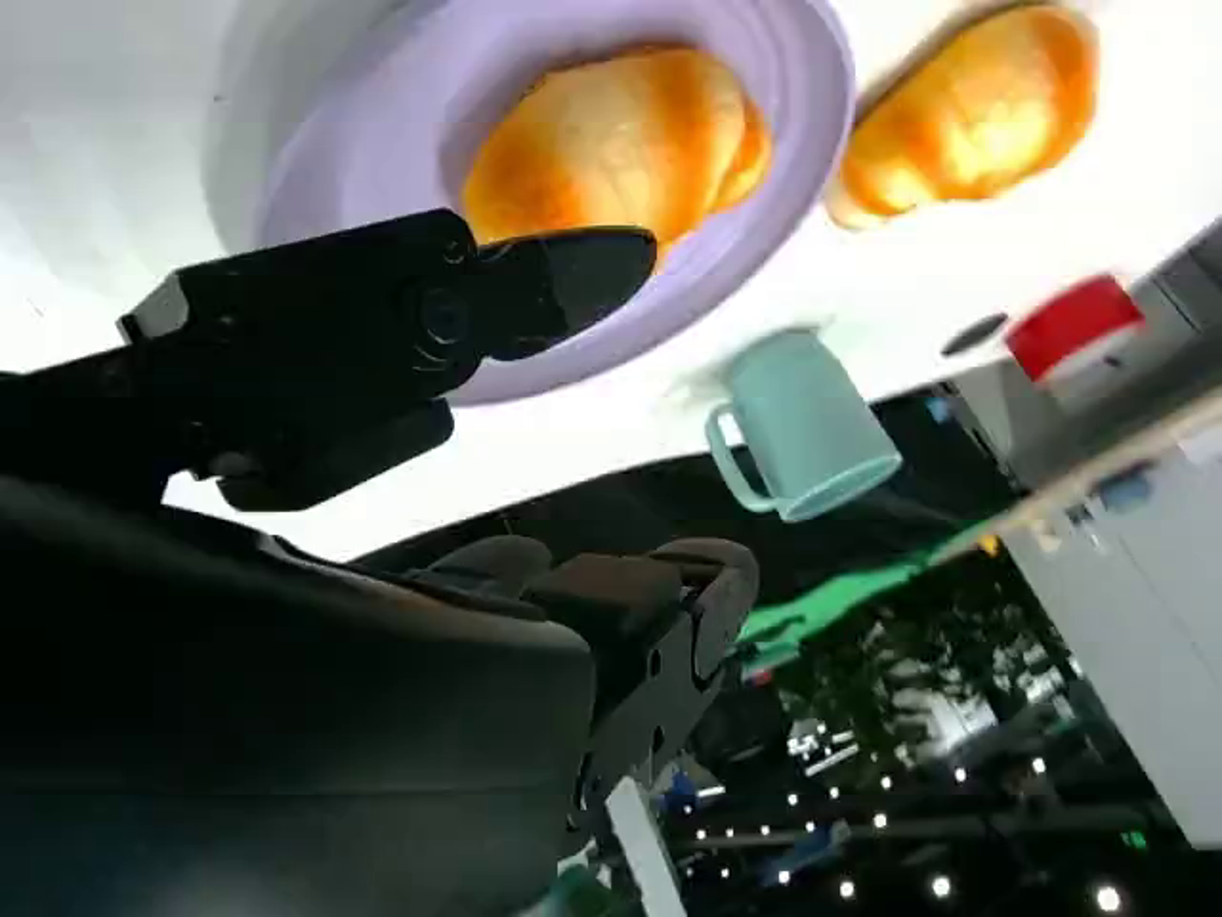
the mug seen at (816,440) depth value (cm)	43
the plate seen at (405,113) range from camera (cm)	20
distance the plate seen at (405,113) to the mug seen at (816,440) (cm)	30
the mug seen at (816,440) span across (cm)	9
